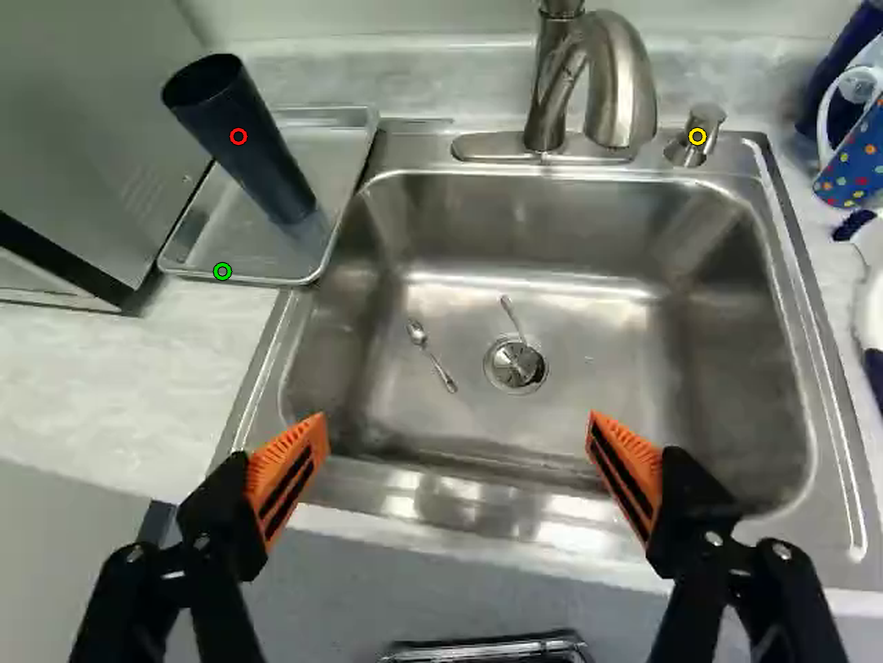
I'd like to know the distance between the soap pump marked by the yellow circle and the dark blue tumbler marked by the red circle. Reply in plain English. Straight line: 0.538 m.
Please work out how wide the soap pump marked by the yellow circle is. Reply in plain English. Maybe 0.045 m.
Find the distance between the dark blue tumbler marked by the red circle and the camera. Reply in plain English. It's roughly 0.342 m from the lens.
